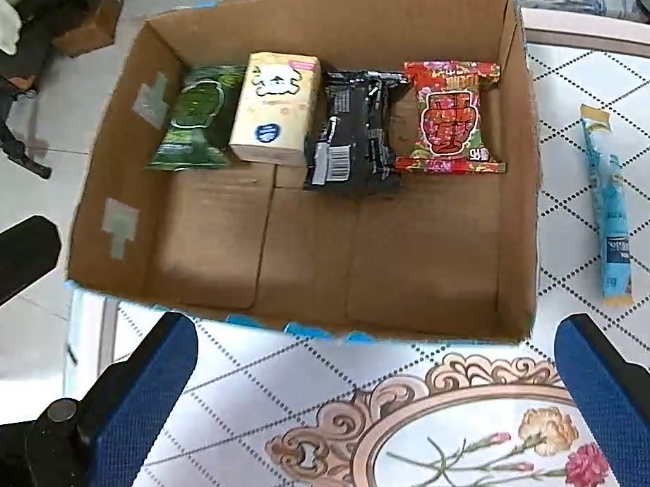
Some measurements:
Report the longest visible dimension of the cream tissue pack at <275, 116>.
close to 9.9 centimetres
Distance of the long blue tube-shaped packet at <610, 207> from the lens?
It's about 31.7 centimetres away.
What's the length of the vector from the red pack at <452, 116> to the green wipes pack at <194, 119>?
I'd say 22.1 centimetres.
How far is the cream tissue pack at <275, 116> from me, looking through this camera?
35.1 centimetres.
